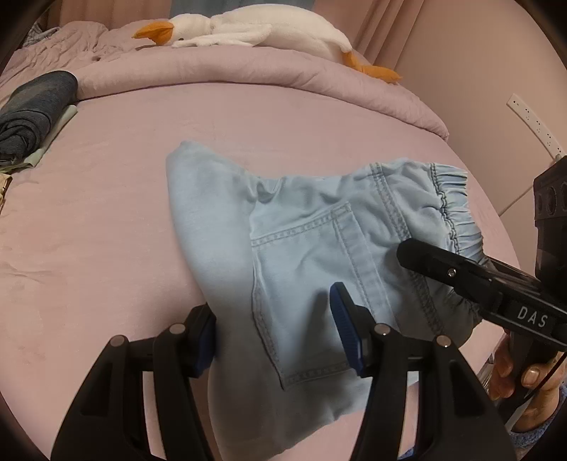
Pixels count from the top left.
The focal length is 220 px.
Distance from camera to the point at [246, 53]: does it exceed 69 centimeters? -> no
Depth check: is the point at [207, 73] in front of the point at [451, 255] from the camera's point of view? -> no
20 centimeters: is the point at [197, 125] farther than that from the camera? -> yes
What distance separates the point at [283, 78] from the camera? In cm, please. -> The estimated depth of the point at [283, 78] from the camera is 40 centimeters.
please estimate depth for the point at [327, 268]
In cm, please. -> The point at [327, 268] sits 14 centimeters from the camera.
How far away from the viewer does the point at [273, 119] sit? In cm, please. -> The depth of the point at [273, 119] is 32 centimeters.
